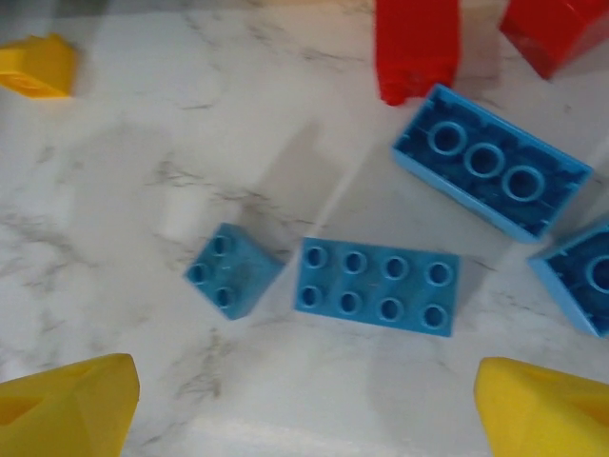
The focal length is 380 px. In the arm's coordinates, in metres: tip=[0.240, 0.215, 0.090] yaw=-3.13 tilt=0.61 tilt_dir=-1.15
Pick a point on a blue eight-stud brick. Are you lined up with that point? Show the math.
Blue eight-stud brick: pixel (376, 287)
Where the gripper would land if it went straight down: (354, 332)
Gap right in the picture ≈ 0.011 m
Gap up in the picture ≈ 0.021 m
Picture right, in the arm's axes = (cos(yaw), sin(yaw)) = (cos(-3.13), sin(-3.13)) = (-1.000, -0.012)
Picture up, in the arm's axes = (-sin(yaw), cos(yaw)) = (0.012, -1.000)
Move = gap right × picture right + gap up × picture up = 0.011 × (-1.000, -0.012) + 0.021 × (0.012, -1.000) = (-0.011, -0.021) m
Target = tip + move = (0.240, 0.215) + (-0.011, -0.021) = (0.229, 0.194) m
Distance to move = √((-0.011)² + (-0.021)²) = 0.024 m
Lined up (within 0.02 m)? 0.024 ≥ 0.02, so no
